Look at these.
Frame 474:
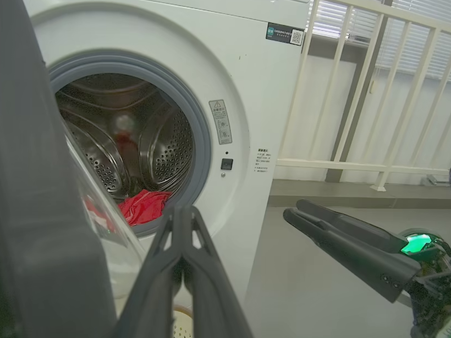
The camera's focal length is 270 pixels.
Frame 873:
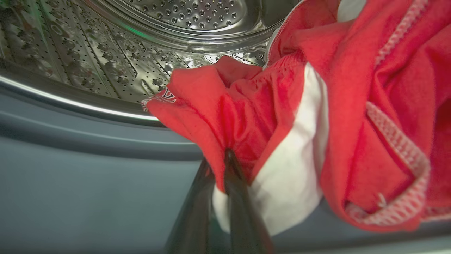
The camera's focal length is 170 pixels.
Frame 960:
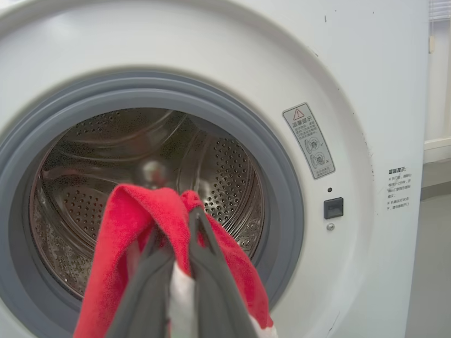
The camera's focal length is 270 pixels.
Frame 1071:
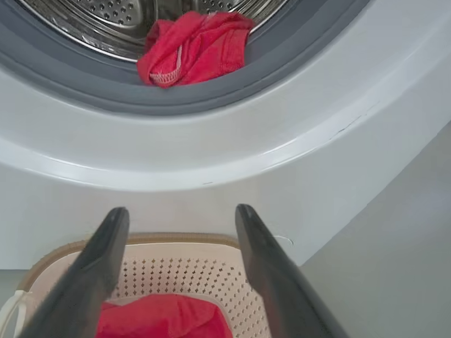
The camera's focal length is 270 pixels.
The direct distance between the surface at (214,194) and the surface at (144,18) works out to 0.39 m.
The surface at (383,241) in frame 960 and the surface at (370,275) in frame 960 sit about 0.04 m from each other.
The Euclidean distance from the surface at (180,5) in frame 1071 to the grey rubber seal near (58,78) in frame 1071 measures 0.38 m.
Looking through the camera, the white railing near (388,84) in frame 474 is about 1.73 m away.
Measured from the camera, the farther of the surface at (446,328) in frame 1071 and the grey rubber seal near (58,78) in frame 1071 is the surface at (446,328) in frame 1071.
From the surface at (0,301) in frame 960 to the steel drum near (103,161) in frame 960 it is 0.38 m.
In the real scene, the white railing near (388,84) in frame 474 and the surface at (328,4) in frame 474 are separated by 0.61 m, point to point.
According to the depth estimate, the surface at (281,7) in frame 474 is 0.45 m from the camera.
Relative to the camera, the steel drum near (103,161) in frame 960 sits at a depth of 0.58 m.
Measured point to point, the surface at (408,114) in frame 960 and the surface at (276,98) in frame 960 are 0.13 m apart.
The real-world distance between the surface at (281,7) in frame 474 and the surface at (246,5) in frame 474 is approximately 0.06 m.
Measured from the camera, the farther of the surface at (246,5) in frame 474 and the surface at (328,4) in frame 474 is the surface at (328,4) in frame 474.
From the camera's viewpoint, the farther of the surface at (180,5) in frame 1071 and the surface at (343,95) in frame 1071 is the surface at (180,5) in frame 1071.
